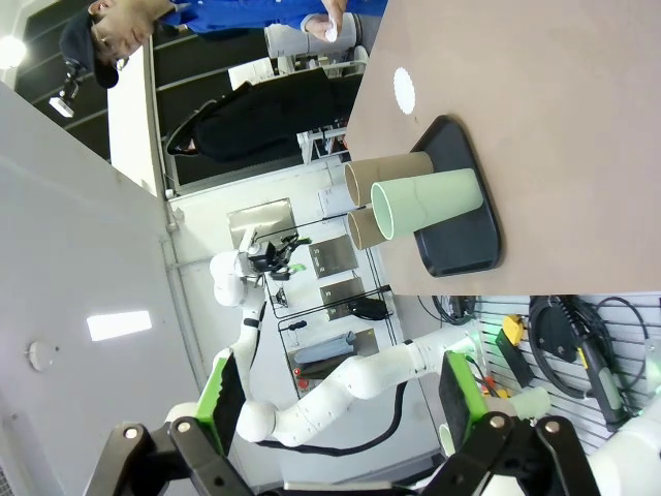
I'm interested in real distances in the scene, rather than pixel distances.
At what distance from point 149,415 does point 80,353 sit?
88.8 cm

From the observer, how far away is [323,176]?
14.944ft

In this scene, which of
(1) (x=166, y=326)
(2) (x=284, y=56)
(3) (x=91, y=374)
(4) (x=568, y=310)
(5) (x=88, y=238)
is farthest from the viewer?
(1) (x=166, y=326)

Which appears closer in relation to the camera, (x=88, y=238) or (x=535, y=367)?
(x=535, y=367)

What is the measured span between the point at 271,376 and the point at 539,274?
3.97m

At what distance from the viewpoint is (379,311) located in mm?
4000

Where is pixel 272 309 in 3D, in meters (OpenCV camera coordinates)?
(-0.667, 0.584, 4.170)

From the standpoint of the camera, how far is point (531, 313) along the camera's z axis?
0.68 m

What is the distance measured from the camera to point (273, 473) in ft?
12.75

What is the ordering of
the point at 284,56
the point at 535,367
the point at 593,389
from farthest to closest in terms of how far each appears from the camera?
the point at 284,56
the point at 535,367
the point at 593,389

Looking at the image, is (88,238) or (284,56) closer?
(88,238)

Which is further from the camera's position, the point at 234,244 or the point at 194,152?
the point at 234,244

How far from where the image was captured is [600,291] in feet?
1.12

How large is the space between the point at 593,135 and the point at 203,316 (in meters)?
4.27

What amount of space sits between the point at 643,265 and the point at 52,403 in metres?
2.22

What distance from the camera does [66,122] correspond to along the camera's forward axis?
3661mm

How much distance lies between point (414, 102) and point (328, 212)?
3770 mm

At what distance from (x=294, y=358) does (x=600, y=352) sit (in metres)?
3.73

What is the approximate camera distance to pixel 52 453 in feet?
4.25

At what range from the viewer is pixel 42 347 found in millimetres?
1514

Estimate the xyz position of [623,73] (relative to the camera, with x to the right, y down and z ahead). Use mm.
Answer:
(257, -162, 231)

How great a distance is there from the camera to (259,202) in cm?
444.4

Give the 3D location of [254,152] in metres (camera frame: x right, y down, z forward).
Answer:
(-0.592, -0.805, 2.782)
